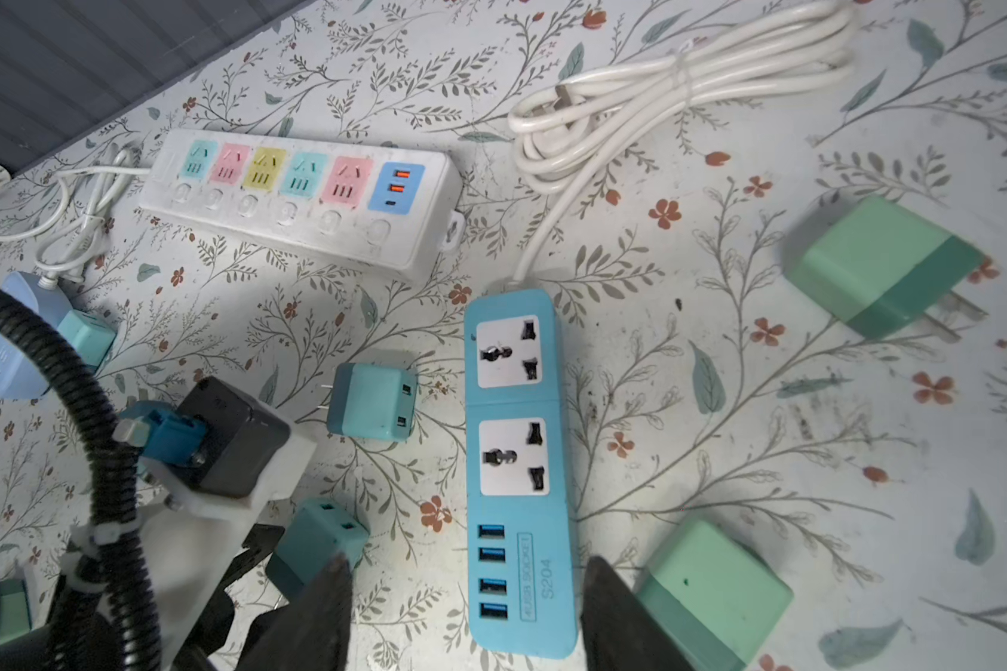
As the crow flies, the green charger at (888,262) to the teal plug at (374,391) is 24 cm.
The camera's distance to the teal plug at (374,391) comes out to 24 cm.
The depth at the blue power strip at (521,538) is 19 cm.
